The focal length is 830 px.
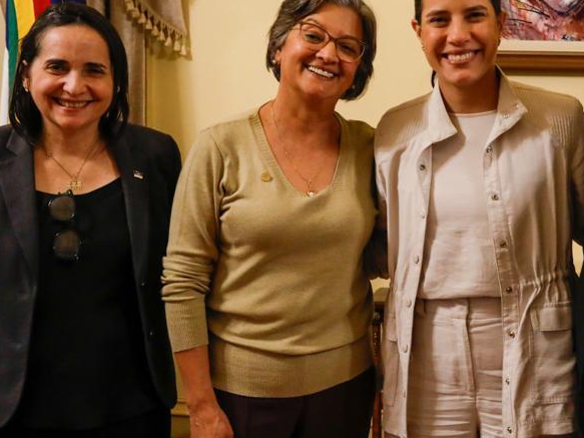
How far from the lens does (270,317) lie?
1.65 meters

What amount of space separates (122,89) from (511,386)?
3.22 feet

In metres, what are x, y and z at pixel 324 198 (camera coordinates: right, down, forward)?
(0.06, -0.04, 1.67)

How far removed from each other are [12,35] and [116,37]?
3.73ft

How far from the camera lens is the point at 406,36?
2.72 meters

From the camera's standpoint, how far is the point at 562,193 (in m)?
1.61

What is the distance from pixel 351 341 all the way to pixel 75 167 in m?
0.65

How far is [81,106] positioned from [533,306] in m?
0.96

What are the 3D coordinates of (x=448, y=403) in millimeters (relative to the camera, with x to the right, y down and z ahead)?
(306, 361, 1616)

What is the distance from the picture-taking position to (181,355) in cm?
167

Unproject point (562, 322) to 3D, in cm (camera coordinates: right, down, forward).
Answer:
(52, 20, 158)

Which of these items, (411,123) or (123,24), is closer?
(411,123)

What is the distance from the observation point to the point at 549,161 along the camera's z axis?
1.60 metres

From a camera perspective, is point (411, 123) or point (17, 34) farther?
point (17, 34)

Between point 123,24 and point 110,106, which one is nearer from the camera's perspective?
point 110,106

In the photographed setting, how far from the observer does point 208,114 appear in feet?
9.49

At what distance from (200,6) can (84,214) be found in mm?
1392

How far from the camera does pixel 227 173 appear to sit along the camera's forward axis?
5.47 ft

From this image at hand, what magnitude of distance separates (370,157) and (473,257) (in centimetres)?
34

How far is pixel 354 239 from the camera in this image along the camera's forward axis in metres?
1.68

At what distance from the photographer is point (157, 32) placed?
2.79 metres
